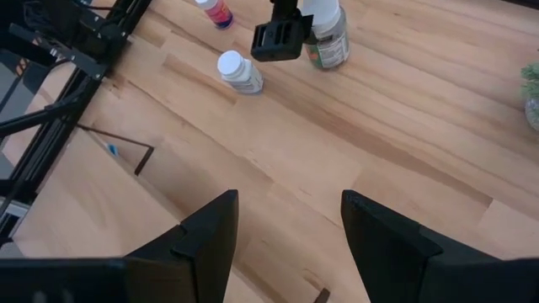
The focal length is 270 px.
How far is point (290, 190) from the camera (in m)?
0.43
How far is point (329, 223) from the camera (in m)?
0.40
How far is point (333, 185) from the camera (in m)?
0.41
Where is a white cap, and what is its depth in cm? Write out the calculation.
Location: (231, 59)
Opposite edges: (230, 50), (230, 75)
Span in pixels = 75 − 50 = 25 px
Actual span ≈ 3.8 cm
Distance from the camera = focal length × actual span ÷ span in pixels = 270 × 3.8 ÷ 25 = 41.0 cm
